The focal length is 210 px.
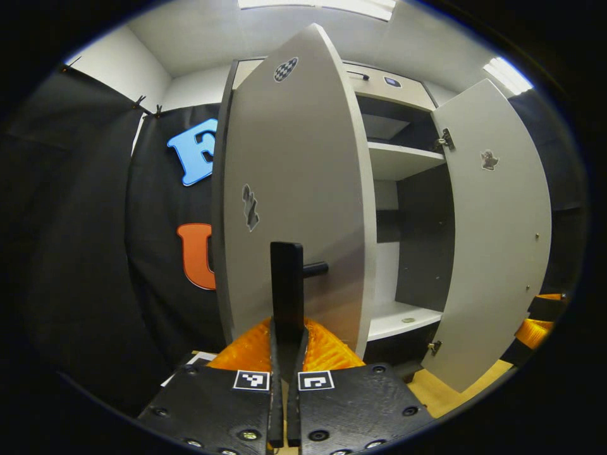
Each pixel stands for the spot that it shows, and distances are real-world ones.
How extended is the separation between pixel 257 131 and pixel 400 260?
574mm

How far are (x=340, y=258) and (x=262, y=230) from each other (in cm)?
9.5

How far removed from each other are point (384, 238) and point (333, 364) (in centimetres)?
55.4

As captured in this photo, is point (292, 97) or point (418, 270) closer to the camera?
point (292, 97)

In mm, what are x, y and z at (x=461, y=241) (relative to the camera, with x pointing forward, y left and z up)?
(321, -327, -31)

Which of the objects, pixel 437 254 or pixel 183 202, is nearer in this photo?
pixel 437 254

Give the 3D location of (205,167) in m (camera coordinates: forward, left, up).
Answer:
(0.637, 0.347, 0.249)

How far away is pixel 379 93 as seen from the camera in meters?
0.307

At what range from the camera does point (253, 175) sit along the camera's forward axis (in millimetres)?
209

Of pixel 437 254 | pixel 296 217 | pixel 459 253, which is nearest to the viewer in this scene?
pixel 296 217

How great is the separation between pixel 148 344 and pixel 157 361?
0.108 m

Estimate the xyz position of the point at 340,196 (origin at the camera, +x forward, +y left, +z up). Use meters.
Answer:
(0.132, -0.025, 0.023)

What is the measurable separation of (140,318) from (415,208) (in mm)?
1039

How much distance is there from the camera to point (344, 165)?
0.128 metres

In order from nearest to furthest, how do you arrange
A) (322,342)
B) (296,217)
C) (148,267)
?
1. (322,342)
2. (296,217)
3. (148,267)

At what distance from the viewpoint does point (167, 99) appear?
63.2cm

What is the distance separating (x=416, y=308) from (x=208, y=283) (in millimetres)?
646

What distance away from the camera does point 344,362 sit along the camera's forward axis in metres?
0.077

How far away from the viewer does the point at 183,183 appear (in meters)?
0.616

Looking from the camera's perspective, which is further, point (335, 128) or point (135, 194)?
point (135, 194)

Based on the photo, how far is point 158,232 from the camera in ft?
1.902

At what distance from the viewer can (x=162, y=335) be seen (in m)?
0.542

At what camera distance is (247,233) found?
0.217m
